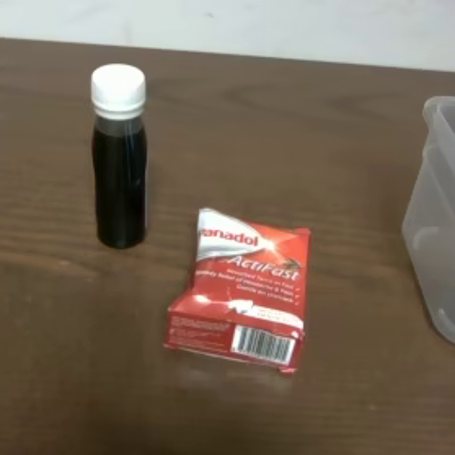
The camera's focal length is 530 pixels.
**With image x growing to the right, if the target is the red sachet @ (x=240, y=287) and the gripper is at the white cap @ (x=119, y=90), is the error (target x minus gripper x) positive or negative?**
positive

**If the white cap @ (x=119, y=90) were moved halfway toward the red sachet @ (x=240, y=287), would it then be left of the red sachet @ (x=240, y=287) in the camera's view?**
yes

